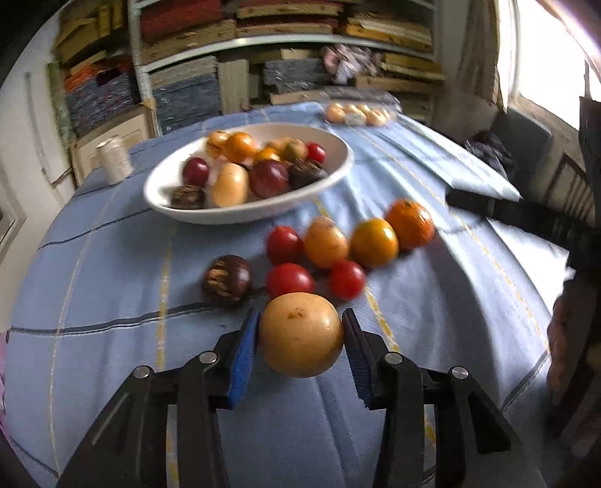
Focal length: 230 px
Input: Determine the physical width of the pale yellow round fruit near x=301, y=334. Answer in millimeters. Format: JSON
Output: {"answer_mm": 40}
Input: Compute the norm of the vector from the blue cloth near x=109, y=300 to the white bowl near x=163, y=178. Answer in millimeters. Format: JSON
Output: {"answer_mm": 171}
